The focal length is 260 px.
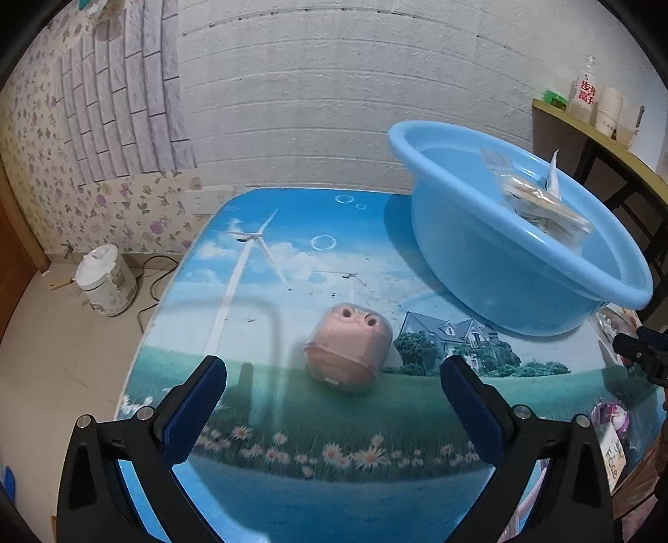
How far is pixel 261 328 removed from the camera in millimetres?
158

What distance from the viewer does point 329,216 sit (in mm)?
246

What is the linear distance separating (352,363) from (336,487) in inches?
2.56

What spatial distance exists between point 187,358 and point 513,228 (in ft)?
0.615

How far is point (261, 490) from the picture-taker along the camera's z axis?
0.301 ft

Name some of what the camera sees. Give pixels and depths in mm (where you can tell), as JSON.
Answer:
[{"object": "white bucket", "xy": [107, 280]}, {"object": "picture-printed table", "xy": [292, 259], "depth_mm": 203}, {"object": "blue basin", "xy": [518, 251]}, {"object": "pink earbud case", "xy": [347, 350], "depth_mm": 121}]

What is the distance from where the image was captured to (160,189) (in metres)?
0.660

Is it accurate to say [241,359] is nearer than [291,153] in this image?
Yes

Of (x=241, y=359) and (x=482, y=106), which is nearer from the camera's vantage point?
(x=241, y=359)

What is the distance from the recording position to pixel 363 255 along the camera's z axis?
0.209m

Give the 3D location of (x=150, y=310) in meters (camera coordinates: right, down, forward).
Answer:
(-0.699, 0.104, 0.795)

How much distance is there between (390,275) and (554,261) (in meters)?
0.128

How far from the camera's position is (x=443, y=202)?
5.06 inches

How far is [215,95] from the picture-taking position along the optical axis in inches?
17.93

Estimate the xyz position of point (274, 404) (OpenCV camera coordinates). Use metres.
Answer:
(-0.032, 0.066, 0.125)

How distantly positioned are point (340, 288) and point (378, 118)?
1.677ft

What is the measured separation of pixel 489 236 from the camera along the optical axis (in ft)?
0.358

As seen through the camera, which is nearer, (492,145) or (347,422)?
(347,422)
